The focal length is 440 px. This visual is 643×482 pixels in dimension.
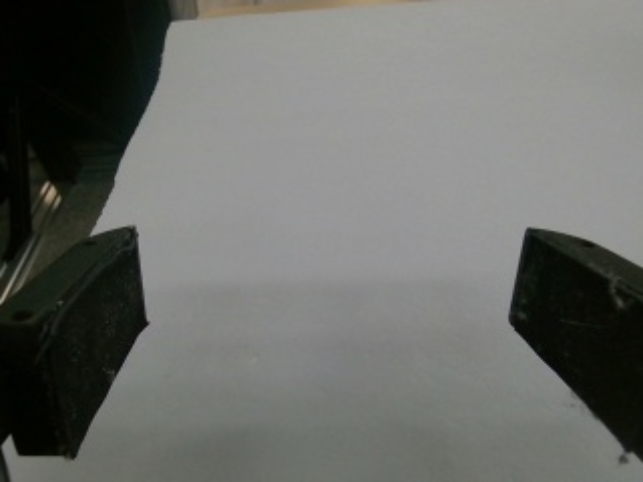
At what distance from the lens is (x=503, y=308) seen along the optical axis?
0.538ft

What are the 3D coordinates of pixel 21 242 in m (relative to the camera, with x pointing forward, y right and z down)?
(1.212, -0.889, 0.003)

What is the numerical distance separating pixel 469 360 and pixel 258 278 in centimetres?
8.3

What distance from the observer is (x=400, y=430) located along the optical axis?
13.3cm

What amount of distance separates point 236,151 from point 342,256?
0.096m

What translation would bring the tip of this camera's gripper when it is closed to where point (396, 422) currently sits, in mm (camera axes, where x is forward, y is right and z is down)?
(20, 23, 48)

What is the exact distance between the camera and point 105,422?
0.438 feet

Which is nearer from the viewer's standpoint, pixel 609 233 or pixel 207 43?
pixel 609 233

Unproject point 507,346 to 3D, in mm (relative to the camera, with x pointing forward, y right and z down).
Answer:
(153, 62, 36)

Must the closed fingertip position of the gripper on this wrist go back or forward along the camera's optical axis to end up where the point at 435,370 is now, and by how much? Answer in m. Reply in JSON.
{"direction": "forward", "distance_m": 0.033}

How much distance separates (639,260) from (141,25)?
1300 mm

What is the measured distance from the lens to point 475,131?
0.248 meters

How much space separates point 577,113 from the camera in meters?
0.259

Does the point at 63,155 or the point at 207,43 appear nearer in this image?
the point at 207,43

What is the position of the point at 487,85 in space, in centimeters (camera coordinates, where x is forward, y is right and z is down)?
(28.5, 10.4, -9.9)

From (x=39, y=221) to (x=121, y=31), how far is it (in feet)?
2.055

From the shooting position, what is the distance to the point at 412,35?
0.344 metres

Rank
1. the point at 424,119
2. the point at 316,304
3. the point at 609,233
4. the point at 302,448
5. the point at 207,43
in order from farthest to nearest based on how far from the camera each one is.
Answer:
the point at 207,43 → the point at 424,119 → the point at 609,233 → the point at 316,304 → the point at 302,448

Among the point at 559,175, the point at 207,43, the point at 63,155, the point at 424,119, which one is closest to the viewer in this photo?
the point at 559,175

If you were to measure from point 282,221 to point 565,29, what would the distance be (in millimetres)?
294

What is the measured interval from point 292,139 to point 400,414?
0.530 feet

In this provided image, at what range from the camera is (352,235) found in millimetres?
192

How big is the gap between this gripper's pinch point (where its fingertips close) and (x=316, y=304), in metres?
0.055

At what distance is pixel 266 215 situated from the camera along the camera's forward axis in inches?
7.95

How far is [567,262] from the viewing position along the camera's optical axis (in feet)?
0.290

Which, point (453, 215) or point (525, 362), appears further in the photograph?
point (453, 215)

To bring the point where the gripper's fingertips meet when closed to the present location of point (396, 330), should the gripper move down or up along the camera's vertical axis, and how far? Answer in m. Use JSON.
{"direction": "down", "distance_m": 0.024}
